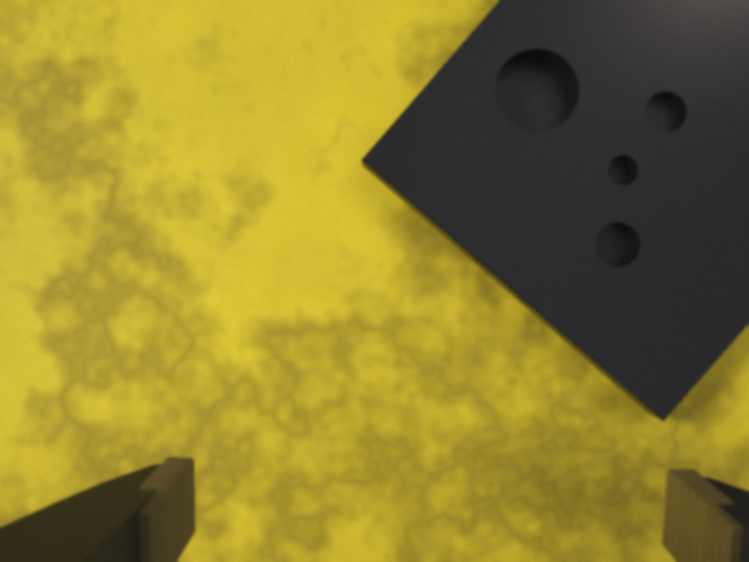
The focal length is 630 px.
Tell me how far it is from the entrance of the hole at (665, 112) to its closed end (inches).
0.2
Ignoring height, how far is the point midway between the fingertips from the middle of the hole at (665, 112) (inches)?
5.3
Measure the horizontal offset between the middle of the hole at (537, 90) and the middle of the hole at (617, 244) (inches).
2.3
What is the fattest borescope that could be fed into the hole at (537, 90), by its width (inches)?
1.1
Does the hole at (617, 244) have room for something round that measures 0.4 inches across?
yes
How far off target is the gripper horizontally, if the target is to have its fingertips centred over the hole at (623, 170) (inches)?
4.4
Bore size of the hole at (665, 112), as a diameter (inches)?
0.5
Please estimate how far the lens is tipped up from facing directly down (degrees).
1
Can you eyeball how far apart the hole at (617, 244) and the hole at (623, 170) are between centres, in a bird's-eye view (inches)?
1.0
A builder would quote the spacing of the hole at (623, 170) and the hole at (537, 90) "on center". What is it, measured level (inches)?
1.5
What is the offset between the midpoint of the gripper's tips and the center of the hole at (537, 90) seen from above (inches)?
4.8
